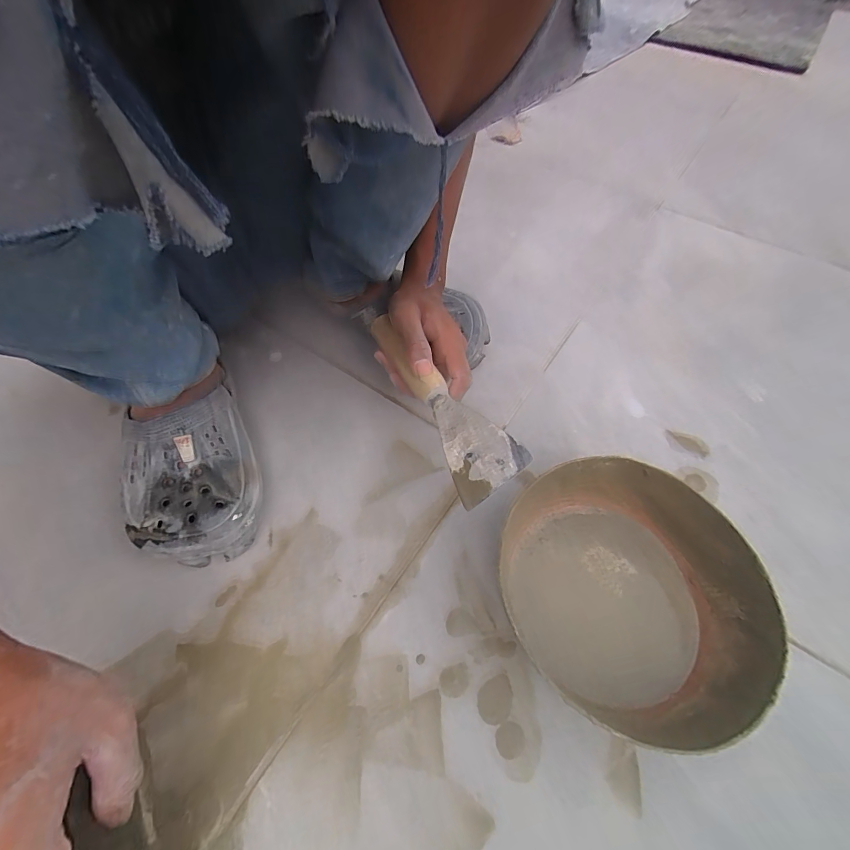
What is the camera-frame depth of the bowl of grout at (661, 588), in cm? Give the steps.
Edge pixels: (642, 461), (642, 745)
True span across the line of sight ~ 22.4 cm
Span in the image = 745 - 461 = 284 px
Focal length ~ 380 px
Depth = focal length * true span / span in the image = 380 * 22.4 / 284 = 30.0 cm
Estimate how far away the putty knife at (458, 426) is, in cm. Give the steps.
Edge pixels: (386, 314), (486, 499)
True span across the line of sight ~ 19.2 cm
Span in the image = sqrt((486 - 386)**2 + (499 - 314)**2) = 210 px
Depth = focal length * true span / span in the image = 380 * 19.2 / 210 = 34.7 cm
